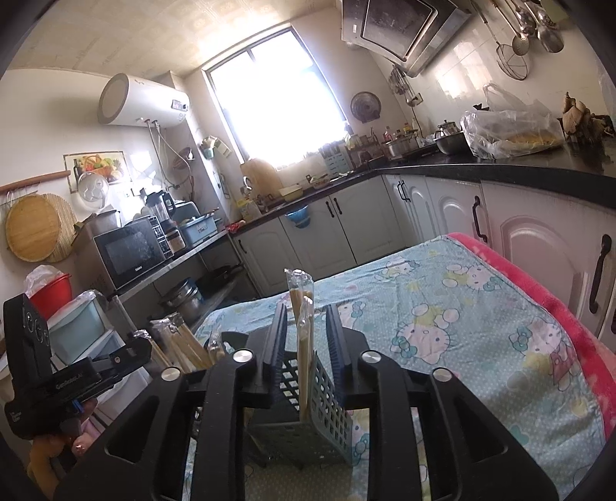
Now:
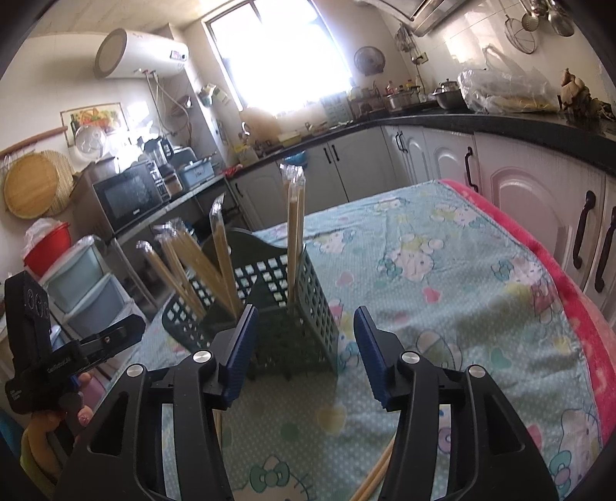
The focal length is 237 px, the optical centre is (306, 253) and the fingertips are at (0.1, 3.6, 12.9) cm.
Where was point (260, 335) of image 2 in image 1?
[271, 440]
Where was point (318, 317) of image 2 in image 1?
[332, 421]
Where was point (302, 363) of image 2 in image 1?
[315, 459]
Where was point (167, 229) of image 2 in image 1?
[165, 323]
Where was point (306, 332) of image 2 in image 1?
[320, 440]
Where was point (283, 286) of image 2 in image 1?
[294, 387]
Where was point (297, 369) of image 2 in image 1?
[310, 462]
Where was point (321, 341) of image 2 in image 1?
[335, 444]
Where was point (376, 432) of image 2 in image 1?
out of view
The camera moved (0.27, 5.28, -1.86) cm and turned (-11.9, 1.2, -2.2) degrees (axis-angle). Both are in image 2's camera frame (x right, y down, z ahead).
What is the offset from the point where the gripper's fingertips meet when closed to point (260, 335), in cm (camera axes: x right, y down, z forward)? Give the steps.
In image 1: (271, 440)
Lens distortion: too large to triangulate
Estimated depth: about 21.2 cm
Right of the camera: about -4.3 cm
Down from the camera: about 7.8 cm
From the fingertips = (right, down, depth) - fingertips = (-4.3, 7.8, 21.2) - (0.1, 3.6, 12.9) = (-4.4, 4.2, 8.3) cm
Would the fingertips close on that exact spot? no
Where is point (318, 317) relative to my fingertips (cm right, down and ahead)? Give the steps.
In image 1: (332, 421)
Lens distortion: too large to triangulate
Estimated depth: about 21.9 cm
Right of the camera = (x - centre x) * depth / focal length = (318 - 306) * 21.9 / 237 = 1.1 cm
Down from the camera = (y - centre y) * depth / focal length = (317 - 253) * 21.9 / 237 = 5.9 cm
From the fingertips = (right, down, depth) - fingertips = (1.1, 5.9, 21.9) - (0.1, 3.6, 12.9) = (1.0, 2.3, 9.0) cm
Would the fingertips close on that exact spot? no
